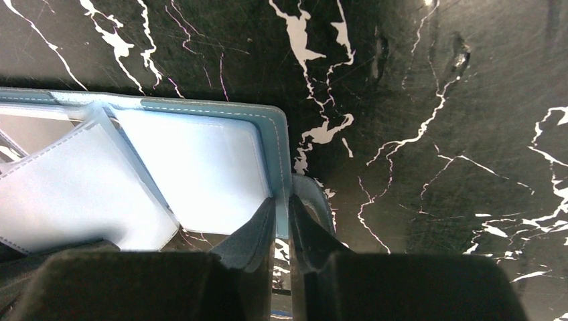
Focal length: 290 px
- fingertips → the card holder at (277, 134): 4.6 centimetres
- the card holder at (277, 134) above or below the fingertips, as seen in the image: above
